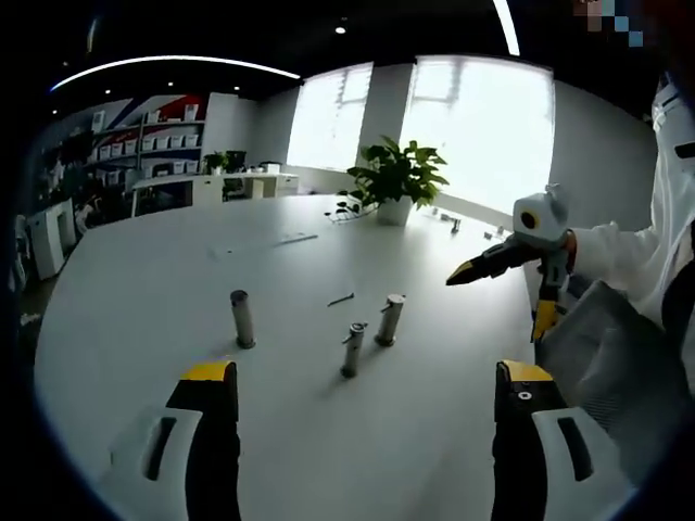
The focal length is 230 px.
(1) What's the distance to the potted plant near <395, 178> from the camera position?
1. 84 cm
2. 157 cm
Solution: 1. 84 cm
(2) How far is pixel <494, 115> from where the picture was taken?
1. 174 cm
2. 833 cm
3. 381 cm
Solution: 1. 174 cm
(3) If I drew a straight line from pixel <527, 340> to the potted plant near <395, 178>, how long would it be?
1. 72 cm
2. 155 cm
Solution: 1. 72 cm
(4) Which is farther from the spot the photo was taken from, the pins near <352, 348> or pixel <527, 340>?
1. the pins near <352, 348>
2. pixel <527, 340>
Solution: 2. pixel <527, 340>
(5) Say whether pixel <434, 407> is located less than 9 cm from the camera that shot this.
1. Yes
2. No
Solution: 2. No
